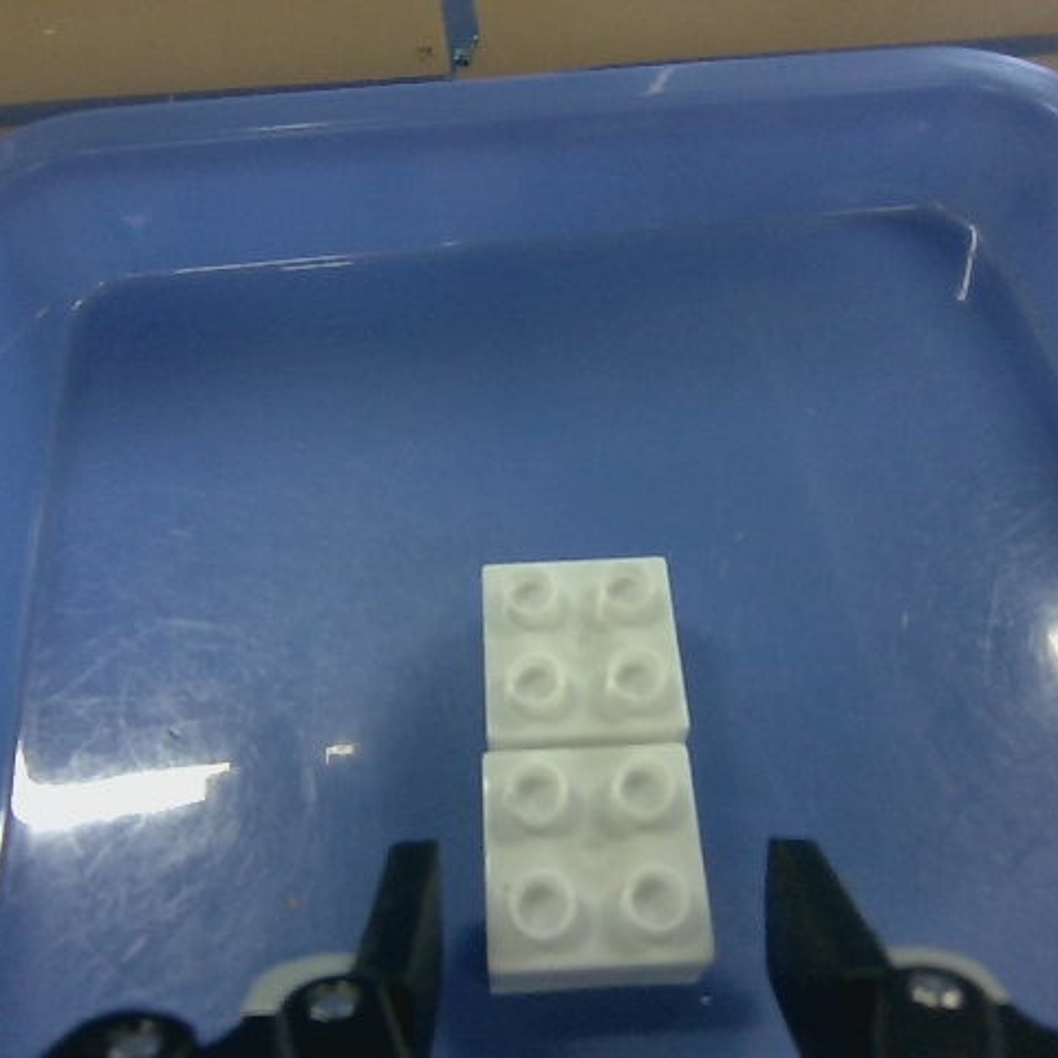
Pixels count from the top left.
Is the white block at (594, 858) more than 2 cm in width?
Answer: yes
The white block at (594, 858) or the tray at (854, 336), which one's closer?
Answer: The nearer one is the white block.
